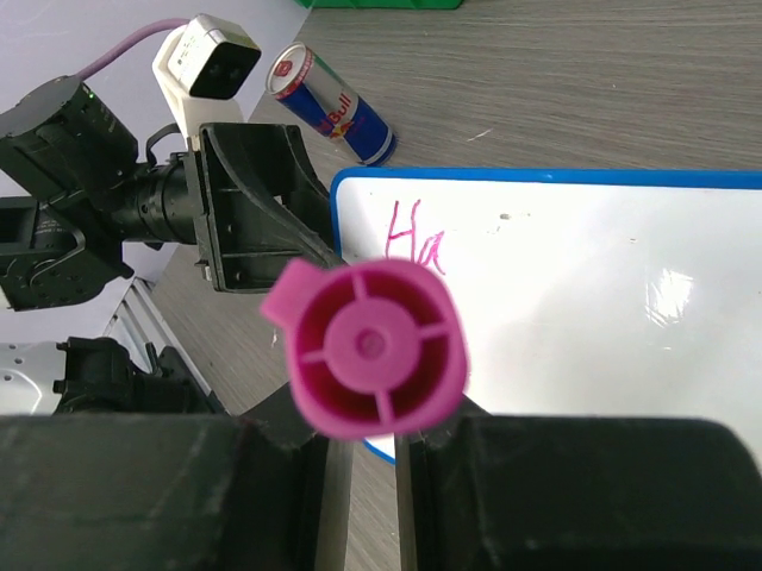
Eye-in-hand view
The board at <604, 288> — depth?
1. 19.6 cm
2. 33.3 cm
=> 1.
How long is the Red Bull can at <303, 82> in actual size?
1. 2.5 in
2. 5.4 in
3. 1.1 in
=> 2.
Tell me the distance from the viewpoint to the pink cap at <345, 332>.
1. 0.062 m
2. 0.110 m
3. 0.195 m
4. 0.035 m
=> 1.
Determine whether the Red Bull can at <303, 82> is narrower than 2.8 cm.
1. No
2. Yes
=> 1.
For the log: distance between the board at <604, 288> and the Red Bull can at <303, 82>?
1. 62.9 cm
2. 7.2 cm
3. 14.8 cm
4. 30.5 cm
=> 4.
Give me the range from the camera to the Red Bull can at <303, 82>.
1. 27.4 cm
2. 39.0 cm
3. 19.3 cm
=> 2.
